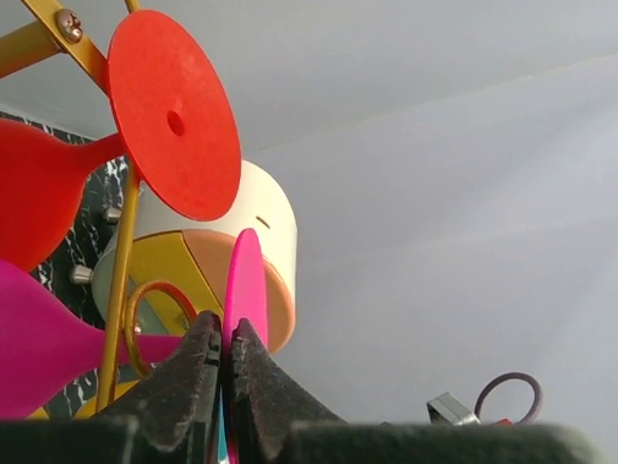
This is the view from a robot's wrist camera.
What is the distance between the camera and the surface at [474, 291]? The depth is 36.8 inches.
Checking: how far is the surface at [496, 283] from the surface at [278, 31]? My estimate is 22.3 inches.
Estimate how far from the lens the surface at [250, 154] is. I'd say 40.4 inches.
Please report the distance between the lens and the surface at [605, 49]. Estimated at 34.9 inches.
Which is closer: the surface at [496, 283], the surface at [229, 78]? The closer one is the surface at [229, 78].
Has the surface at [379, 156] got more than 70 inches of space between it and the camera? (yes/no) No
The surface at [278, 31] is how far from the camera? That's 23.4 inches.
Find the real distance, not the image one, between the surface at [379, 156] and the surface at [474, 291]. 11.2 inches or so.
